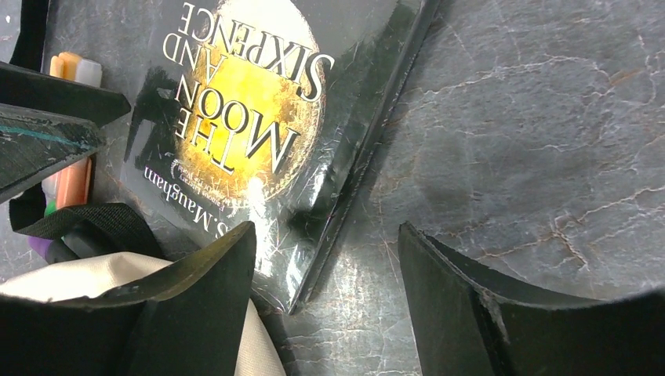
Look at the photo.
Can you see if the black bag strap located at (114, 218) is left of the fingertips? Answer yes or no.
Yes.

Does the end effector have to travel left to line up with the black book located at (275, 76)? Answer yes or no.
Yes.

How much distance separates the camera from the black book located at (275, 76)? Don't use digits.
Sixteen centimetres.

